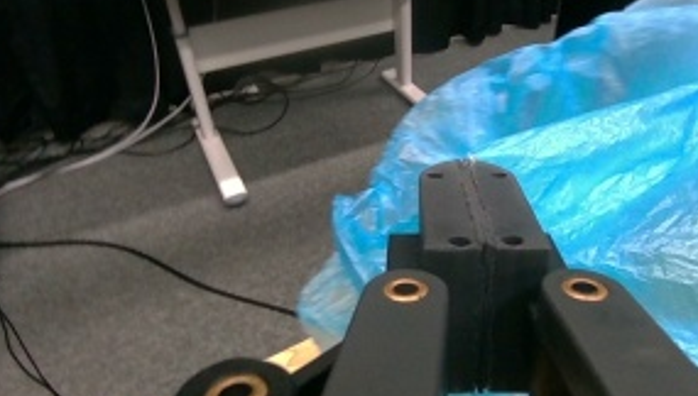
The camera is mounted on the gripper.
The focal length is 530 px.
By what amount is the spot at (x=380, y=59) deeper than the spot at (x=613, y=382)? 7.1 ft
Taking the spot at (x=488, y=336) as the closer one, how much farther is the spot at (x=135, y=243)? 4.6 ft
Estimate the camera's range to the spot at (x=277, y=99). 6.7 ft
